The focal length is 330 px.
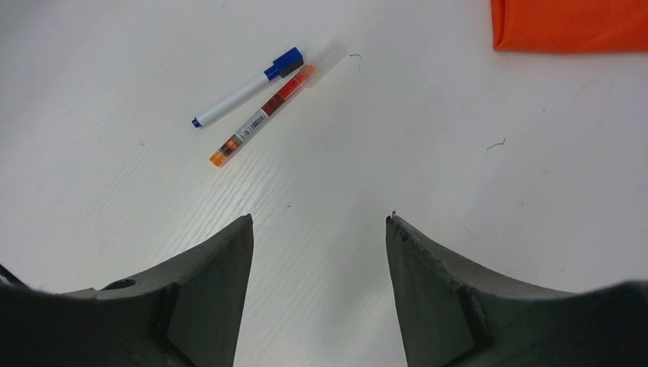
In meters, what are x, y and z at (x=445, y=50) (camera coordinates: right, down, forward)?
(0.102, -0.112, 0.273)

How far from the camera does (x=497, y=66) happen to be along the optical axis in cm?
26.9

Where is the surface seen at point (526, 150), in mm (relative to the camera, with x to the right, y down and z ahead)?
(161, -27, 259)

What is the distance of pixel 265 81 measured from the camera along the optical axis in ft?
0.884

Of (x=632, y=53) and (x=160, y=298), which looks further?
(x=632, y=53)

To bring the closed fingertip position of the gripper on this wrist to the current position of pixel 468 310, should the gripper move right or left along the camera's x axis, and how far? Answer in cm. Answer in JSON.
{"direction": "right", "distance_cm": 3.0}

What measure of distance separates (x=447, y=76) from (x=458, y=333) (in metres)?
0.245

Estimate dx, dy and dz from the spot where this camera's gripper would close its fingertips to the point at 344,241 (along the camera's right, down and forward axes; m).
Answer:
(0.018, 0.027, 0.105)

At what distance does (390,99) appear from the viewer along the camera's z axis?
26.9 cm

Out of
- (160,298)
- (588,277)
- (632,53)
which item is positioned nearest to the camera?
(160,298)

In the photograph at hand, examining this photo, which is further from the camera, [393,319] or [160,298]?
[393,319]

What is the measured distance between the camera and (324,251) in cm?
25.4

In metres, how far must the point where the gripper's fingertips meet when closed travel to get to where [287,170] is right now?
0.121

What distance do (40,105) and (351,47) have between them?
0.269 meters

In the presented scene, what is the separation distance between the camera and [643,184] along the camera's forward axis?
9.92 inches

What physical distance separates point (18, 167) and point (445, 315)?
34.6 cm

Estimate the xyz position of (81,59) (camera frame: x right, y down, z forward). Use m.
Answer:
(-0.209, -0.109, 0.283)

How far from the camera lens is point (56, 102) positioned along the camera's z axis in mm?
279

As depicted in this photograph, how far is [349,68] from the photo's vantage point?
27.4cm

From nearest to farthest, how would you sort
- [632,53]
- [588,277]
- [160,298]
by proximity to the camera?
[160,298] < [588,277] < [632,53]

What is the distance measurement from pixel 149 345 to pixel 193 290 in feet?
0.061

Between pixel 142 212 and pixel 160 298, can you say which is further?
pixel 142 212

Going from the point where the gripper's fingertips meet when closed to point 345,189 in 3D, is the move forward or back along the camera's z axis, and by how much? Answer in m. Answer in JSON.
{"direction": "forward", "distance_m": 0.111}

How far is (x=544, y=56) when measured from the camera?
0.881 feet

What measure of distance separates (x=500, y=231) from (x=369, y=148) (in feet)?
0.389

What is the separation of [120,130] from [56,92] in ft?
0.225

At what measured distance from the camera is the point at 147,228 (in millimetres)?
261
